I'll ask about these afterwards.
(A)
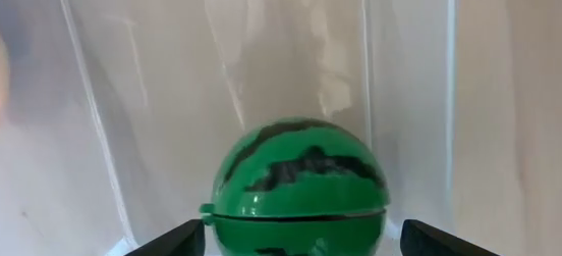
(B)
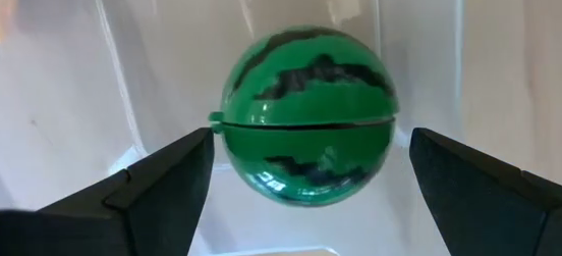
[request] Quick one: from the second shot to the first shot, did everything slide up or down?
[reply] down
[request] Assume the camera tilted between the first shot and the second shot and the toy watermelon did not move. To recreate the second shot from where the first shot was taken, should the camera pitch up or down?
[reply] down
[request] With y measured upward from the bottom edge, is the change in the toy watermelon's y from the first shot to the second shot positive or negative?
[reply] positive
